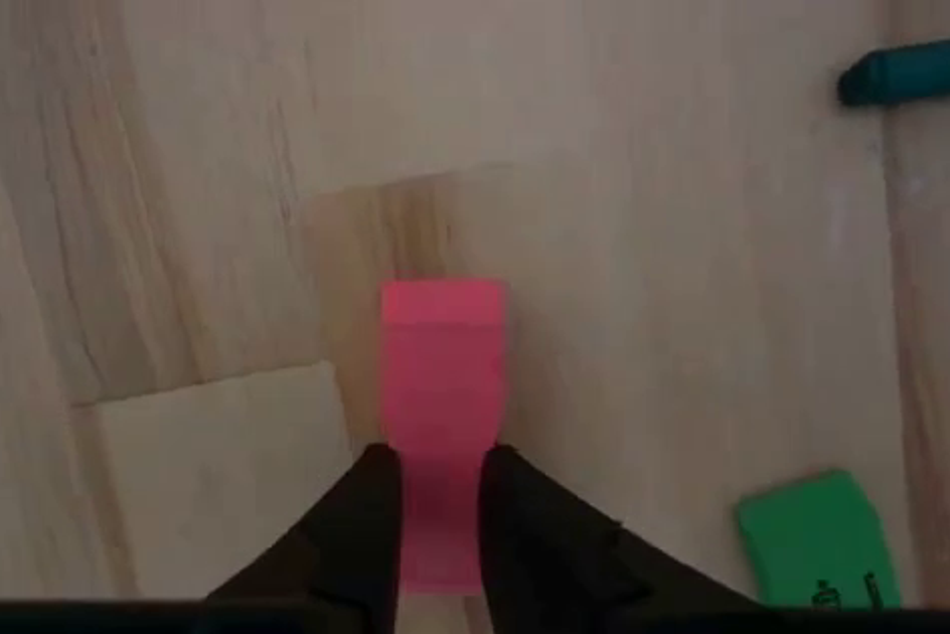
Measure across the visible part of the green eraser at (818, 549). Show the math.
Real size ≈ 2.2 cm
Opposite edges: (752, 567), (882, 533)
Size in pixels = √((882 - 752)² + (567 - 533)²) = 134 px
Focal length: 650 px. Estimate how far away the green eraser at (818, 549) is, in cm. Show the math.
Distance = focal length × real size / size in pixels = 650 × 2.2 / 134 = 10.7 cm
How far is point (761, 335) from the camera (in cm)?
10.5
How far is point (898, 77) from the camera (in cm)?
9.4
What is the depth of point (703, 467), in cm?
10.9
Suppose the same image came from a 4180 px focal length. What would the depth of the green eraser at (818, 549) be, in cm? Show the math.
Distance = focal length × real size / size in pixels = 4180 × 2.2 / 134 = 68.6 cm
